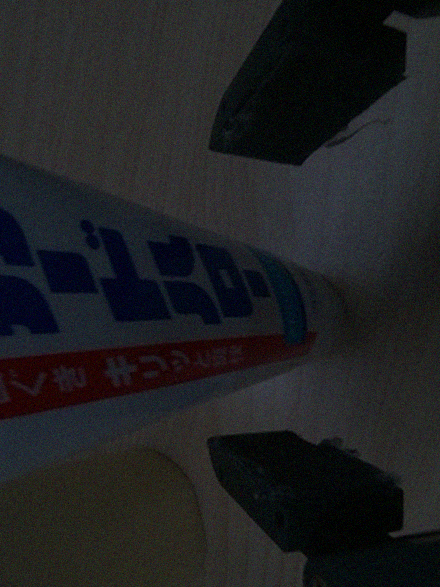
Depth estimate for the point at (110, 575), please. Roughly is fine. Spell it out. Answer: Thirteen centimetres
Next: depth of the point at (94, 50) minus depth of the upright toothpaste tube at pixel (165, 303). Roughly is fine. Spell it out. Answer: Eighteen centimetres
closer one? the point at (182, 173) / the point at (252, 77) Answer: The point at (252, 77)
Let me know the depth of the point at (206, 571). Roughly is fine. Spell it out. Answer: Eighteen centimetres
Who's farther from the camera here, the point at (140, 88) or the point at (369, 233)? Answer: The point at (140, 88)
